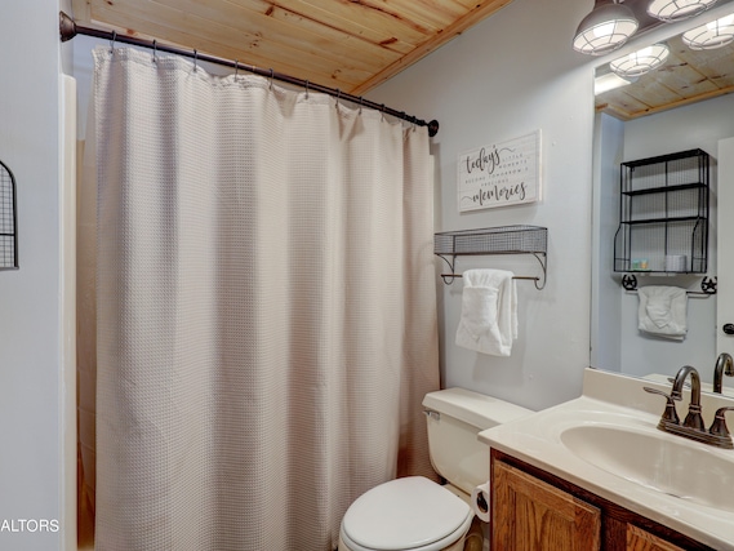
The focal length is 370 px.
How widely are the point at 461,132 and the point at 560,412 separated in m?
1.24

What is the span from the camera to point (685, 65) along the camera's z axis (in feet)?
3.74

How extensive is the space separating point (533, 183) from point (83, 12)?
2.00 metres

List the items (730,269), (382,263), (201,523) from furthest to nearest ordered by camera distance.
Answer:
1. (382,263)
2. (201,523)
3. (730,269)

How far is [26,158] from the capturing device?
0.86 meters

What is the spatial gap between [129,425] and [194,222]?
0.67 meters

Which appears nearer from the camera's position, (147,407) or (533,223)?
(147,407)

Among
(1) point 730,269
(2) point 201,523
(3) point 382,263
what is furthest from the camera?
(3) point 382,263

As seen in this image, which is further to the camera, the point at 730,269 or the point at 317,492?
the point at 317,492

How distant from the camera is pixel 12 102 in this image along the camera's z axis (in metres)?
0.85

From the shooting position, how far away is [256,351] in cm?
133

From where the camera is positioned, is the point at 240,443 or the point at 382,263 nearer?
the point at 240,443

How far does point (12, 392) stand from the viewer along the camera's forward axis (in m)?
0.84

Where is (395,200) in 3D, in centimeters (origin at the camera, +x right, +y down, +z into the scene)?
(13, -35, 174)

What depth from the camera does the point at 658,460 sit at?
1028 mm

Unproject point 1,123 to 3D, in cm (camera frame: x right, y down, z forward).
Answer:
(-85, -35, 84)

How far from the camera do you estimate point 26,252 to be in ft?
2.79

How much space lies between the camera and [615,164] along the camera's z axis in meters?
1.27

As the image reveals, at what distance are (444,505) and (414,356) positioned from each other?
65cm

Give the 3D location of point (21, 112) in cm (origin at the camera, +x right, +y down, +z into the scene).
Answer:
(-81, -38, 85)

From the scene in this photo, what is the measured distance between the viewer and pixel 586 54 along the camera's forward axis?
1299 mm

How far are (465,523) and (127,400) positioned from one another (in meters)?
1.16

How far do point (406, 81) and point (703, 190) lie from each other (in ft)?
4.76
